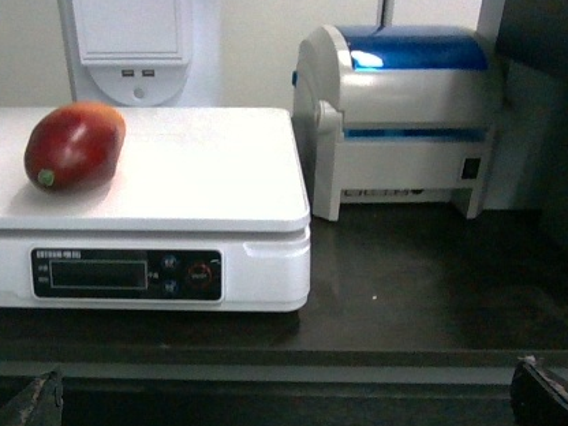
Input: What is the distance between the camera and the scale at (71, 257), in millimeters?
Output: 378 millimeters.
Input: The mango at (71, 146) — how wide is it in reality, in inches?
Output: 2.6 inches.
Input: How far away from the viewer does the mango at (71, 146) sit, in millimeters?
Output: 367 millimeters.
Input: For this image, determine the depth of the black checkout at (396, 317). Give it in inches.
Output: 16.6 inches.
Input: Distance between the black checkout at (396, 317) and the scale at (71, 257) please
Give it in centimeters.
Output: 24.5 centimeters.
